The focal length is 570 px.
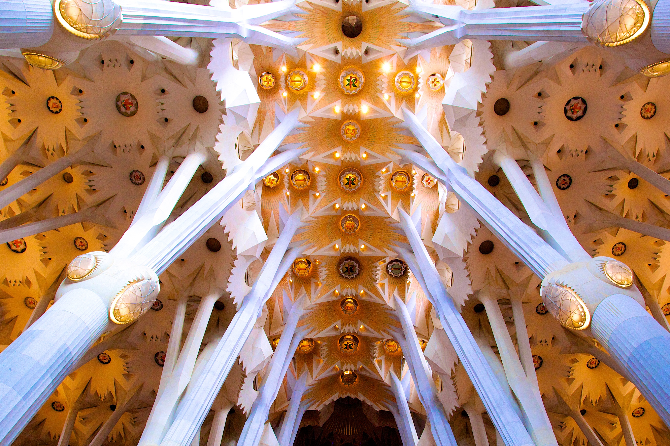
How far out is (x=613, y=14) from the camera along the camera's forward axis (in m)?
7.44

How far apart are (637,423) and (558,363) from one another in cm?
432

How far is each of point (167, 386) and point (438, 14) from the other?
10739mm

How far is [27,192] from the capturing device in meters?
14.4

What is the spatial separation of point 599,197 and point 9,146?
51.4 feet

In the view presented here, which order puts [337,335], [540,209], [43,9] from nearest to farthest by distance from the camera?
[43,9] → [540,209] → [337,335]

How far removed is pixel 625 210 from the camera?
1564 centimetres

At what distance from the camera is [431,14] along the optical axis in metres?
15.0

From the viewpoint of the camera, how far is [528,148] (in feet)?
45.9

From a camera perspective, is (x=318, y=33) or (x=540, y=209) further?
(x=318, y=33)

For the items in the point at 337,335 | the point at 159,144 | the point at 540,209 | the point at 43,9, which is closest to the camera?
the point at 43,9

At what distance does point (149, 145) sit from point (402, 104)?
8701 millimetres

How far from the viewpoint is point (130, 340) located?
1733cm

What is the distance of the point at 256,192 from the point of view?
18.7 m

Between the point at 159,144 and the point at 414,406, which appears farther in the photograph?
the point at 414,406

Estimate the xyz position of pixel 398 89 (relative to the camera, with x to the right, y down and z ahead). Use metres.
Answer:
(2.14, -4.42, 19.80)

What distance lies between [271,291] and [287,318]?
4851 millimetres

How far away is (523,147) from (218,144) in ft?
24.0

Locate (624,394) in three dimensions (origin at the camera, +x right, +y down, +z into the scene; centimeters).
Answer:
(969, 575, 1863)

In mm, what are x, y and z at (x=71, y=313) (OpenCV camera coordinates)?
(-3478, 1210, 7567)

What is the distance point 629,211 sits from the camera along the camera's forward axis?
51.5 ft

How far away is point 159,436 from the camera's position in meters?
10.8
